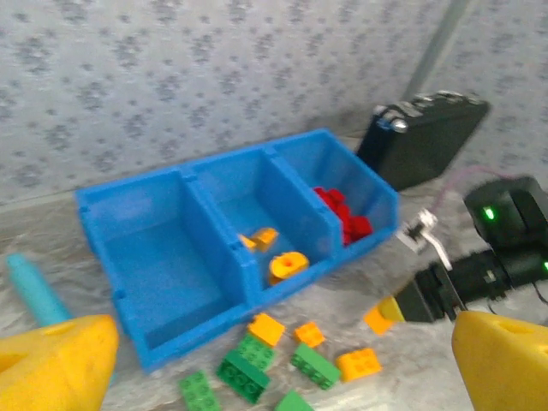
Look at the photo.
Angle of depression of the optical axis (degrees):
46
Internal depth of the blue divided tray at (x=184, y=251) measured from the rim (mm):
106
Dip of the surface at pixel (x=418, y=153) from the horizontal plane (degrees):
90
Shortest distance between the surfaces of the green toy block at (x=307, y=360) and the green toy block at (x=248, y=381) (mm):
46
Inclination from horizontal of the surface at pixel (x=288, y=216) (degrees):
89
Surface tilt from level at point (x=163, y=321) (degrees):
1
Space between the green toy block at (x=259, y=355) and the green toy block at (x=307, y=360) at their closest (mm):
23
